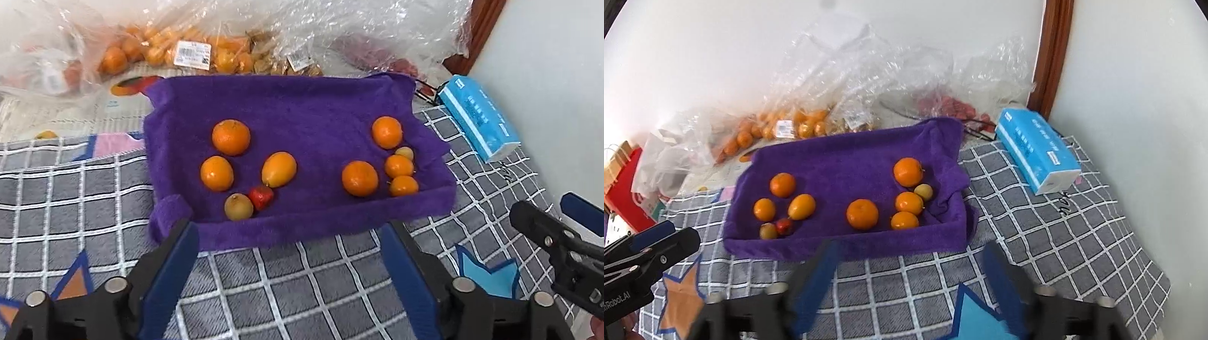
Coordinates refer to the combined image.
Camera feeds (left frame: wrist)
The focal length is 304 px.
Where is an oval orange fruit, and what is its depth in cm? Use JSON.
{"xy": [279, 168], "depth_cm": 30.1}
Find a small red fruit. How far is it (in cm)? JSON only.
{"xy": [261, 196], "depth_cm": 28.0}
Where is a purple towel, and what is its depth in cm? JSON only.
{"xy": [314, 108], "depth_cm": 41.6}
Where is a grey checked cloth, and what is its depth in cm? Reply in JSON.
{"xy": [295, 319], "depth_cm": 22.8}
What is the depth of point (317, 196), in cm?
31.7
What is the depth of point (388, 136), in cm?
36.7
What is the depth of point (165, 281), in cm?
7.9
